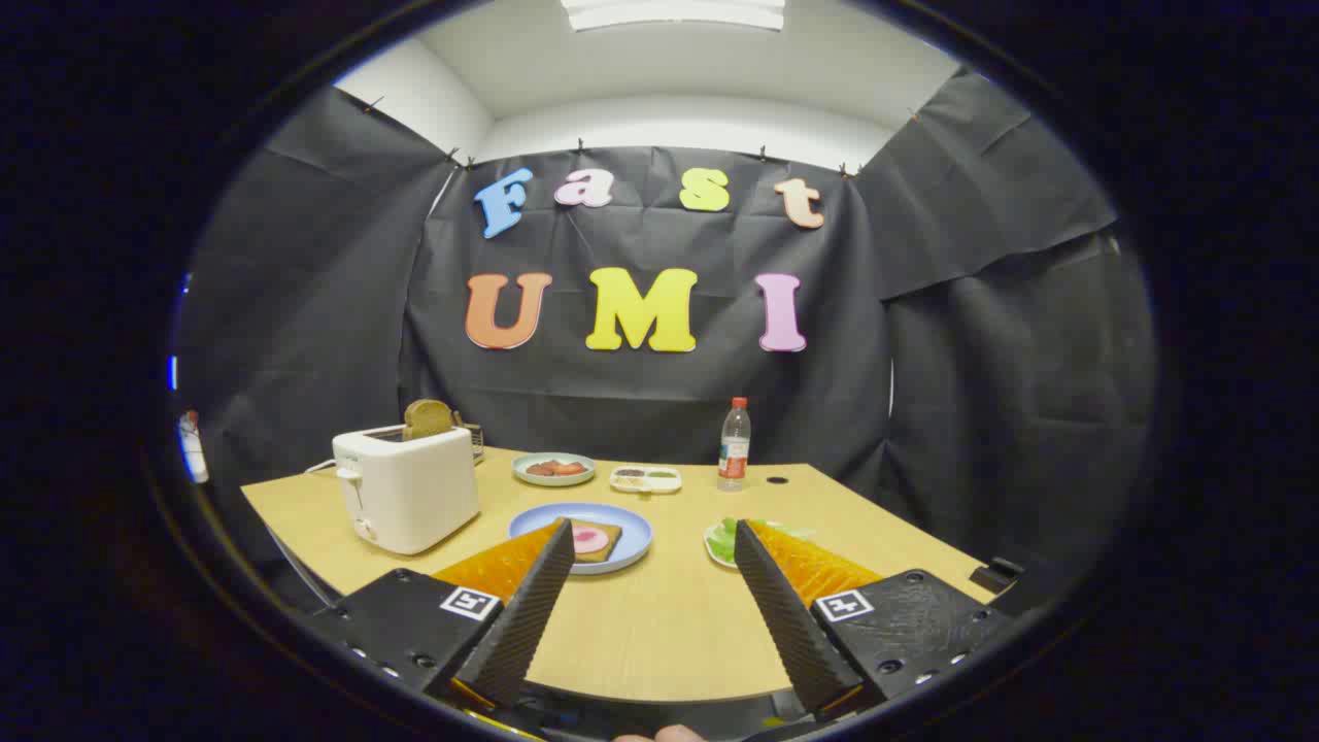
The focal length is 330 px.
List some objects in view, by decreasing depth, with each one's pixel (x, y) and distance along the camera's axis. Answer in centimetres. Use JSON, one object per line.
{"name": "yellow foam letter", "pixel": [666, 306], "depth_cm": 107.9}
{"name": "yellow foam letter", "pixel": [703, 189], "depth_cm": 107.5}
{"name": "blue foam letter", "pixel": [497, 200], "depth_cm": 102.1}
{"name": "orange foam letter", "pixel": [481, 329], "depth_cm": 102.1}
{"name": "plastic bottle", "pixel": [736, 429], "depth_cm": 69.1}
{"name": "blue plate", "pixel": [636, 538], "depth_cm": 41.8}
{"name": "pink ham slice", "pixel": [586, 539], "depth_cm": 37.7}
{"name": "bread slice", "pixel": [424, 417], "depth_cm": 34.8}

